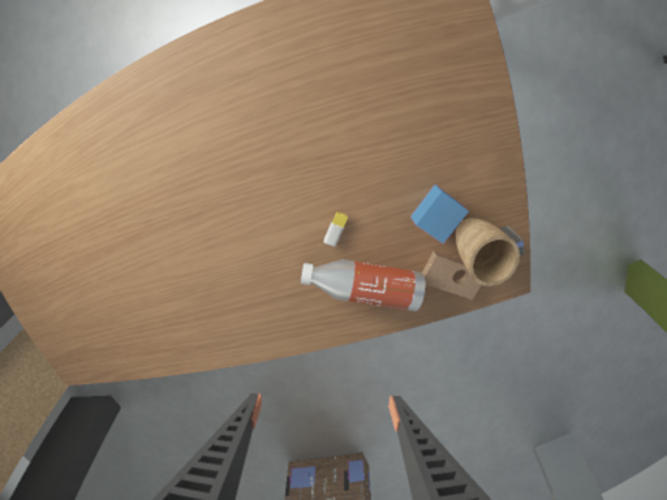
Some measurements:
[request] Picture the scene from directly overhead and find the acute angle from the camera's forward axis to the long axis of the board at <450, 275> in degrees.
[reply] 71°.
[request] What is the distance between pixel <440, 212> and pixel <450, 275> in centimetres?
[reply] 11.5 centimetres.
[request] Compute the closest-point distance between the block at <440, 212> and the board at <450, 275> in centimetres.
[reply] 2.8 centimetres.
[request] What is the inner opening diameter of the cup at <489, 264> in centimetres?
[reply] 6.3 centimetres.
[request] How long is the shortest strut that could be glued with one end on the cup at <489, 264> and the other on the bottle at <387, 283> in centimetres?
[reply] 6.2 centimetres.
